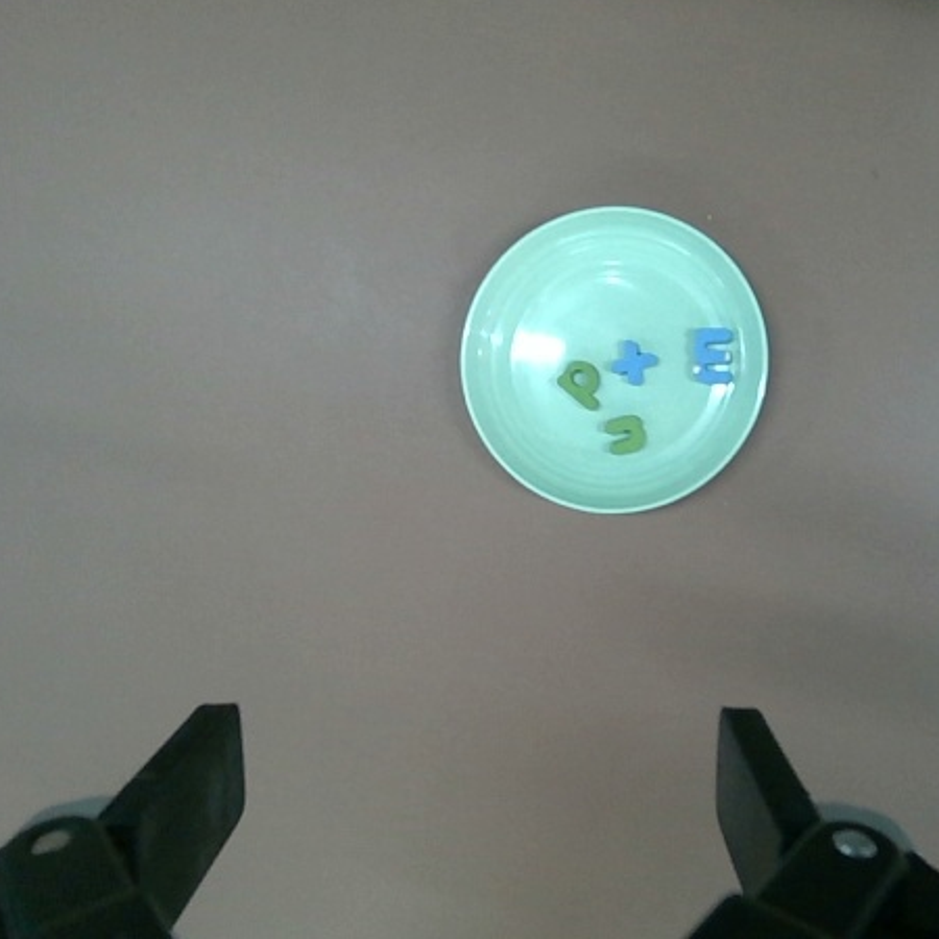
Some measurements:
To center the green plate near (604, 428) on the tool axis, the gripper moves 0.060 metres to the right and 0.041 metres up.
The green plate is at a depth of 0.551 metres.
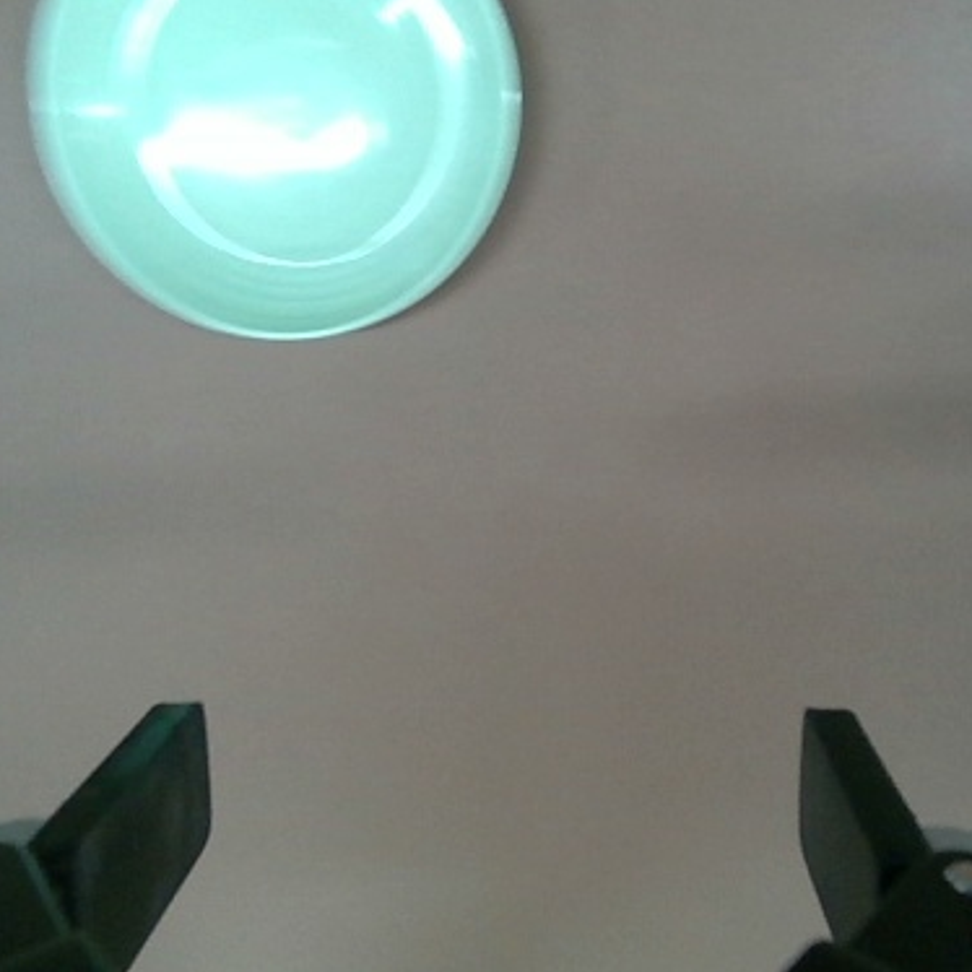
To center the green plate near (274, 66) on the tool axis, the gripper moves 0.117 metres to the left and 0.175 metres up.
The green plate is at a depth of 0.433 metres.
